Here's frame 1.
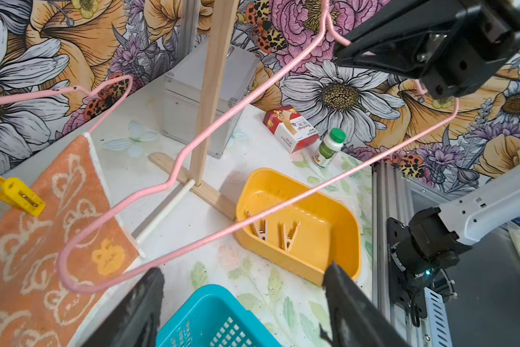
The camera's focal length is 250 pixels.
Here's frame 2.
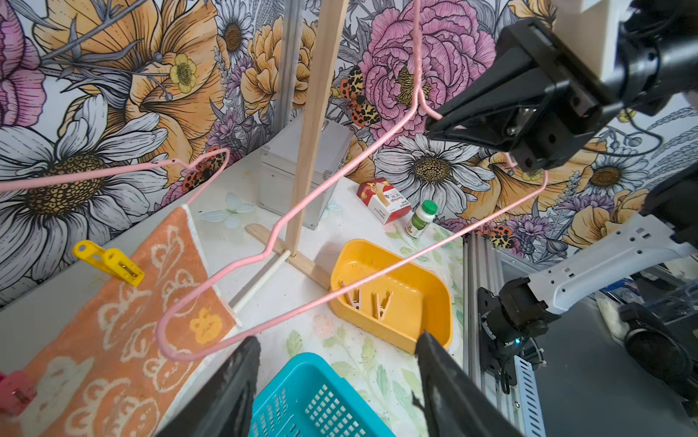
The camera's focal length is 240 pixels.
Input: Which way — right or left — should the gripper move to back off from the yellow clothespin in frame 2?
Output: right
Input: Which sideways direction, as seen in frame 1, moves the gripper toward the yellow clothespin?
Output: left
